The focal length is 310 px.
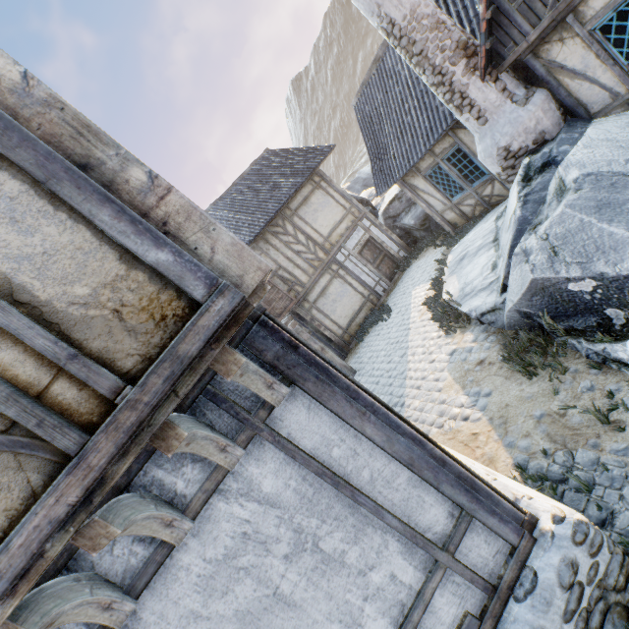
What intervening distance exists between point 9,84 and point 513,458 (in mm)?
5891

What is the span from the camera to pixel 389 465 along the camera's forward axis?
2373mm

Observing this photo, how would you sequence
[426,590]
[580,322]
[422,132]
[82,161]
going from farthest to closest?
[422,132] > [580,322] > [426,590] > [82,161]

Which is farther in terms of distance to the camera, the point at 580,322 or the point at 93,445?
the point at 580,322

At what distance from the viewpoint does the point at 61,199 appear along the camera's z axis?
1.46 meters

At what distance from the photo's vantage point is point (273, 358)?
2195mm

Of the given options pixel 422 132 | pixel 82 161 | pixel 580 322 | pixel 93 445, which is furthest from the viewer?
pixel 422 132

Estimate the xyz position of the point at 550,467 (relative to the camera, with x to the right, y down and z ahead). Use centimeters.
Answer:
(287, 186, 382)

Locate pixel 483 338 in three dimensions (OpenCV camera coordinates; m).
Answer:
(3.47, 0.50, 6.48)

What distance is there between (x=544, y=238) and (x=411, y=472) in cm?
407

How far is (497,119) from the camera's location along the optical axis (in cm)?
673

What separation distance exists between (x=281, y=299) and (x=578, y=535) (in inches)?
415

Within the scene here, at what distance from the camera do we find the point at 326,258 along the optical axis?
13344mm

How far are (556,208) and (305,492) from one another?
5.30 metres

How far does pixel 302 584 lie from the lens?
2.15 meters

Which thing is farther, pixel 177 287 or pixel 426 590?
pixel 426 590

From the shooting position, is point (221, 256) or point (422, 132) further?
point (422, 132)

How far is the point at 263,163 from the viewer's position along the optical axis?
15.7 metres

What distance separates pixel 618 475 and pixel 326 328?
10076mm

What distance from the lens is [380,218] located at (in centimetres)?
1594

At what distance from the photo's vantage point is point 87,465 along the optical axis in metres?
1.37

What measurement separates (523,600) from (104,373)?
3.33 meters

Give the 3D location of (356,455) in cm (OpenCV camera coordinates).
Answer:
(31, 104, 232)
